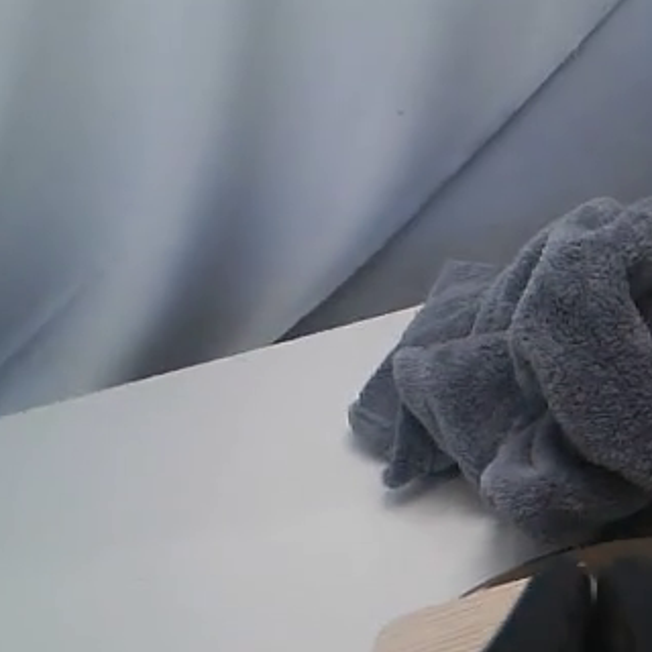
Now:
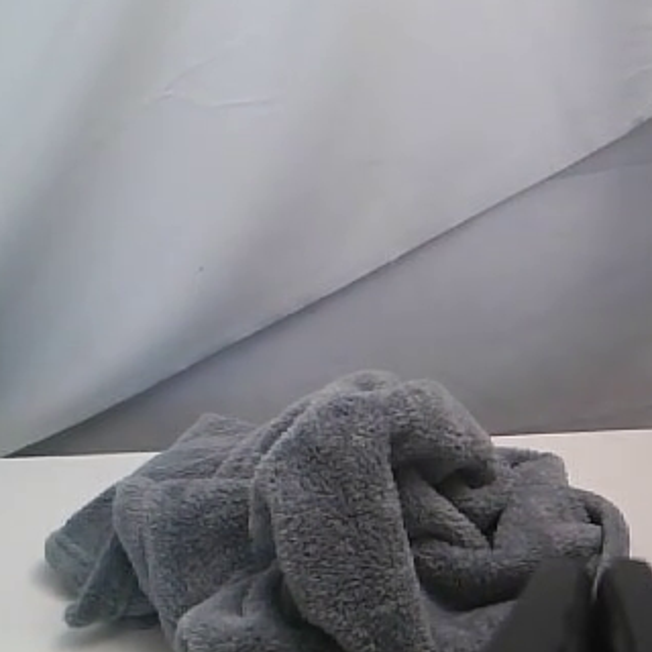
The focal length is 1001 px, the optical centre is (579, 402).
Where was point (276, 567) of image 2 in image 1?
[551, 417]
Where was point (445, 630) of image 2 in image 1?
out of view
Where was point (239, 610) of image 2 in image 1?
[529, 461]
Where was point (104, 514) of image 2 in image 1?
[389, 384]
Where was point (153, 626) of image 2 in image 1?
[459, 476]
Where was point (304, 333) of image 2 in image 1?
[511, 150]
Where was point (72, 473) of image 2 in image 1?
[349, 342]
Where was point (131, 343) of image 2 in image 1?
[360, 201]
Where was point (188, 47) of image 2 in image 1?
out of view
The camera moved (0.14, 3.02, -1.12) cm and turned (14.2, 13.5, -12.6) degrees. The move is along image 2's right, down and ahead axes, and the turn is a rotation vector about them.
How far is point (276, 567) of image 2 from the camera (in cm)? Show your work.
In image 1: (551, 417)
Lens distortion: small
Corrected for the turn = (551, 417) rotated by (-14.2, -13.5, 12.6) degrees = (273, 641)
Parallax in y = 641 − 567 = 74 px
Pixels from centre = 641 − 402 = 239 px
Depth = (focal length × move down − pixels from centre × move ahead) ÷ parallax = (1001 × 3.02 − 239 × (-1.12)) ÷ 74 = (3023.02 − (-267.68)) ÷ 74 = 3290.7 ÷ 74 = 44.5 cm
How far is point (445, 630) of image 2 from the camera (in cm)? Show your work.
In image 1: out of view, so can't triangulate
Depth by eye ≈ 45.0 cm
